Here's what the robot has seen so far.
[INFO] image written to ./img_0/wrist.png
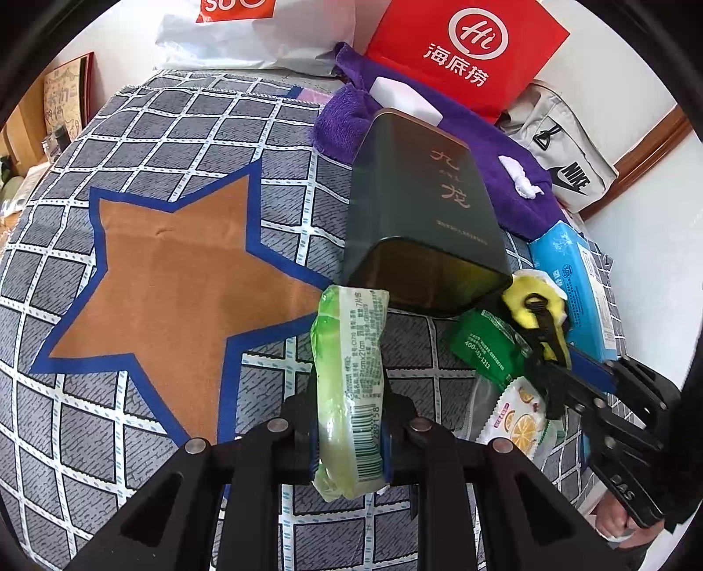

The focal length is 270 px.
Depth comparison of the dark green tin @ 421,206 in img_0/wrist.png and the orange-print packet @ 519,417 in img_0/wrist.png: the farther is the orange-print packet.
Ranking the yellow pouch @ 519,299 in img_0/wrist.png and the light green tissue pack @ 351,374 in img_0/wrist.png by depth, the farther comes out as the yellow pouch.
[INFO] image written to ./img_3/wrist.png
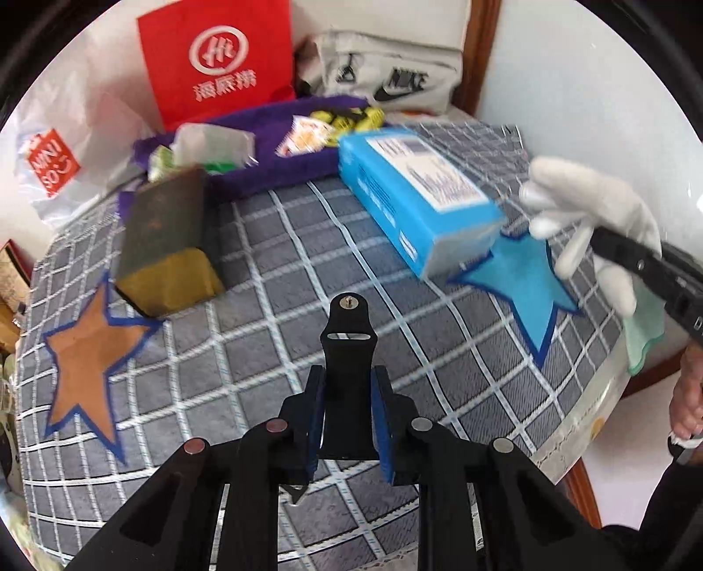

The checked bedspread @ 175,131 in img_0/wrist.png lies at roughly 151 mm from the camera.
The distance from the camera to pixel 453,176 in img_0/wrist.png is 131 mm.
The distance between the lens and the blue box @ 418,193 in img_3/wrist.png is 189 mm.
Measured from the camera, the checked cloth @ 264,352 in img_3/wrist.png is 181 mm away.
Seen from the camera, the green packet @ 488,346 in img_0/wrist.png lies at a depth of 152 mm.
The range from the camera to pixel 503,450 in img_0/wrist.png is 61 mm.
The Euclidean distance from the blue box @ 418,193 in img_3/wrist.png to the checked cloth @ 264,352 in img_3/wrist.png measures 162 mm.
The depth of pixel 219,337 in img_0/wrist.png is 118 mm.
